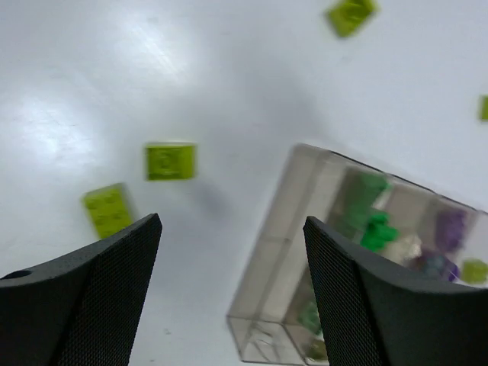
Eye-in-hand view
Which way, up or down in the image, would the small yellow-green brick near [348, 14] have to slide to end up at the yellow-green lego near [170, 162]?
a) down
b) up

a)

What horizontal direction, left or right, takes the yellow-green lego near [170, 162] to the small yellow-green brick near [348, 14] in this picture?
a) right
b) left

a)

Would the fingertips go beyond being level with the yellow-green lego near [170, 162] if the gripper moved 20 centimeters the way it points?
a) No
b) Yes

b)

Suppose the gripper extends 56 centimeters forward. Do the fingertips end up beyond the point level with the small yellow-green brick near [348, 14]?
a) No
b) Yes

b)

